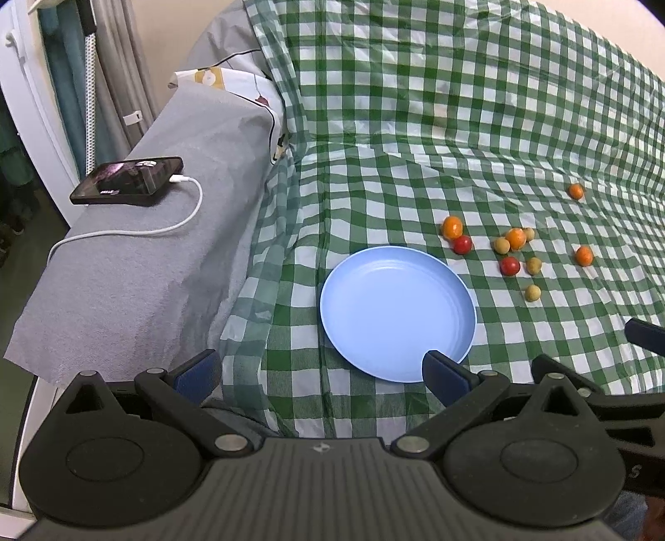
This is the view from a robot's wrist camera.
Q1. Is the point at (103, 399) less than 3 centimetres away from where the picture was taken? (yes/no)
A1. no

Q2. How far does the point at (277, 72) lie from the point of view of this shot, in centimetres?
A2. The point at (277, 72) sits about 51.8 centimetres away.

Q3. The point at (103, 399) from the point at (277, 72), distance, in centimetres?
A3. Straight line: 63.5 centimetres.

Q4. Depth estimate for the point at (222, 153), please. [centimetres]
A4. About 39.0 centimetres from the camera.

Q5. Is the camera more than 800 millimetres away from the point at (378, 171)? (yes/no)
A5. no

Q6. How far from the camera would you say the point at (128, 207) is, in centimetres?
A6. Depth: 28.0 centimetres.

